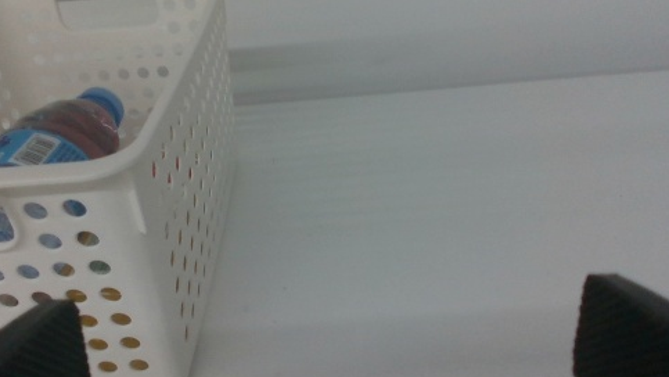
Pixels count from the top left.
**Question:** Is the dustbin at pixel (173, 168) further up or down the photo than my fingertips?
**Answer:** up

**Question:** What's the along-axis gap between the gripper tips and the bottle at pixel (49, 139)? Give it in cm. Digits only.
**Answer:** 20.8

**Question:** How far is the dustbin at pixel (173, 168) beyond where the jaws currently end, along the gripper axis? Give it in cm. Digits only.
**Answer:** 16.3

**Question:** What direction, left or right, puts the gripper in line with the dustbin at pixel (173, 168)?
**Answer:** left

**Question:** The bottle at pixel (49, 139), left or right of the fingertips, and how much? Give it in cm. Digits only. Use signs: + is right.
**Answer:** -13.4

